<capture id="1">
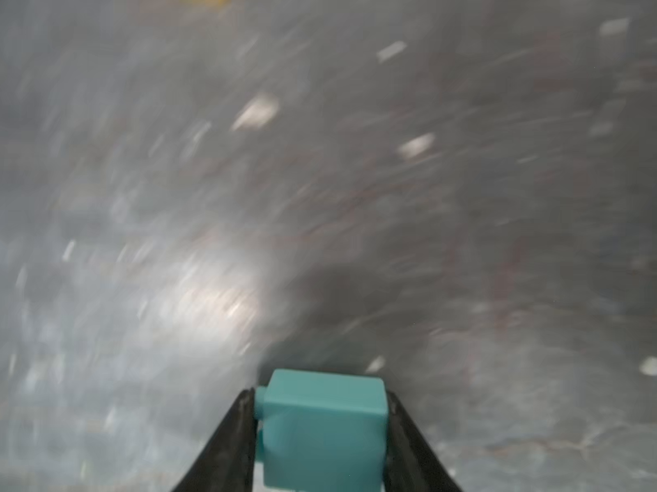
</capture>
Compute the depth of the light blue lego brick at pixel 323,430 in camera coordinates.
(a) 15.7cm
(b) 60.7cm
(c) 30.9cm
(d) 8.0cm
(d)
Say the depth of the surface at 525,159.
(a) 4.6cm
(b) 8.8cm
(b)
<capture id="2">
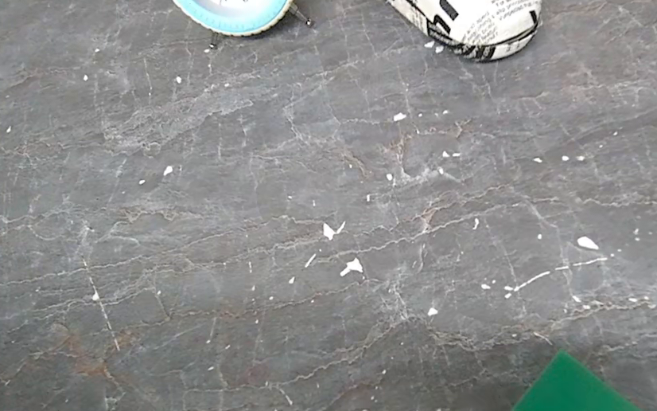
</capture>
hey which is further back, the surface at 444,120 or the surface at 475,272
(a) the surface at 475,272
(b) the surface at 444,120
(b)
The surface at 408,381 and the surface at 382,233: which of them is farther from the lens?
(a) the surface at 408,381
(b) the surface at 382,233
(b)
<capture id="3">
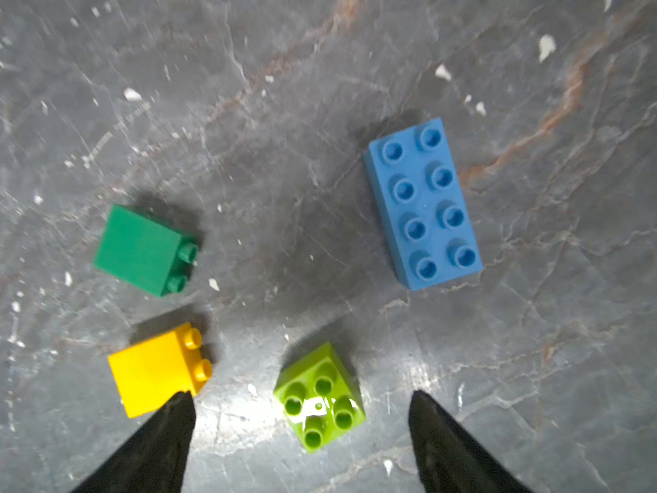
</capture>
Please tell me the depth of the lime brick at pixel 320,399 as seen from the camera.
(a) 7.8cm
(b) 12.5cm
(b)
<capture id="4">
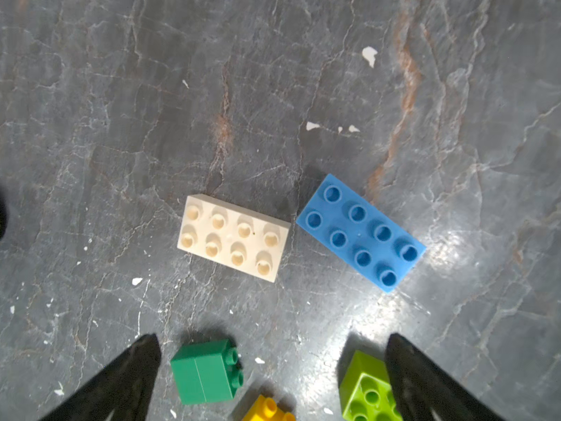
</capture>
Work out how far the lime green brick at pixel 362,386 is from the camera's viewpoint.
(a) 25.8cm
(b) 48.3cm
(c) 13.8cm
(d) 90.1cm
(c)
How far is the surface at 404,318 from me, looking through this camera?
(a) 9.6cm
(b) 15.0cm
(b)
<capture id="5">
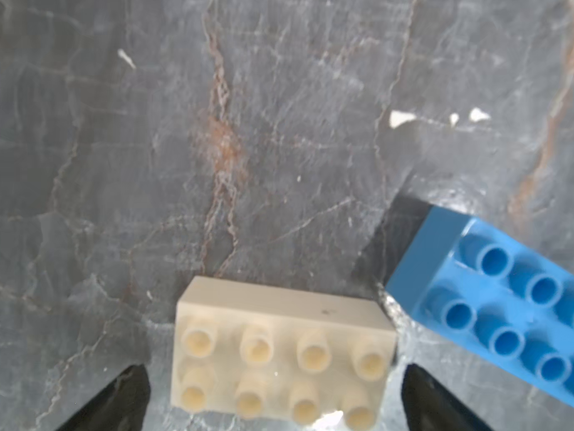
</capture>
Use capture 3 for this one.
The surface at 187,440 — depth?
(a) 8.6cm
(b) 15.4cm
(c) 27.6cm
(a)
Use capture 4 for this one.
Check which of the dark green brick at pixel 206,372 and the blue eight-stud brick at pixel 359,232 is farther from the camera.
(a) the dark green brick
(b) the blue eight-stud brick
(a)
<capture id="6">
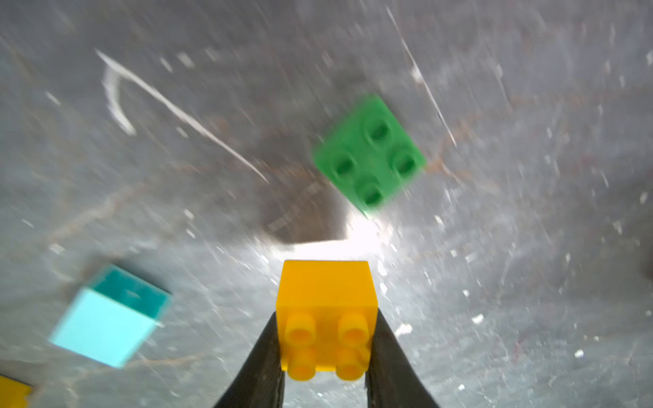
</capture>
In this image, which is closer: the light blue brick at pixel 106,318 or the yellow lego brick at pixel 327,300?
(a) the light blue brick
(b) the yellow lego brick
(b)
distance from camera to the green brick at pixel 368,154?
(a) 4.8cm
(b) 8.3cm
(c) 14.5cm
(b)
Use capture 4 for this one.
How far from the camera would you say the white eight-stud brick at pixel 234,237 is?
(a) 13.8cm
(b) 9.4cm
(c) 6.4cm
(a)
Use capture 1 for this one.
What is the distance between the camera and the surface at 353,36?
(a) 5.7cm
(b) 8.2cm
(b)
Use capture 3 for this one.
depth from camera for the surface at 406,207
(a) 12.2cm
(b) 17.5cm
(a)
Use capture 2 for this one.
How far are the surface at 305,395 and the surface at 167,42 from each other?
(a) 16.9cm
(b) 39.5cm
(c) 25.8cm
(c)
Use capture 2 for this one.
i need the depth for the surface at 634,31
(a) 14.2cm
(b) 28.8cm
(b)
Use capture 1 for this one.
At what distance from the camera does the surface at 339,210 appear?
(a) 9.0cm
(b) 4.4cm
(a)
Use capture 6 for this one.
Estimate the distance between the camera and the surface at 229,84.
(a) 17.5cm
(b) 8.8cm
(b)
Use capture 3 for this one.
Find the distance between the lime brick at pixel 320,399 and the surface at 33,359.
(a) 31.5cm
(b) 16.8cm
(b)
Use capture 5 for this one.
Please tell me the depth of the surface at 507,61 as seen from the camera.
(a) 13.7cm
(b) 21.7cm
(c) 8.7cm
(c)
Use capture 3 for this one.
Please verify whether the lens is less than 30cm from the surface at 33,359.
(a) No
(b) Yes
(b)
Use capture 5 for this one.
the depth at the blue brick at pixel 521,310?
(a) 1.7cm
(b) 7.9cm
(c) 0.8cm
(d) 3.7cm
(b)
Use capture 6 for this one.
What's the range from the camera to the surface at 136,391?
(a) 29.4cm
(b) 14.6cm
(b)
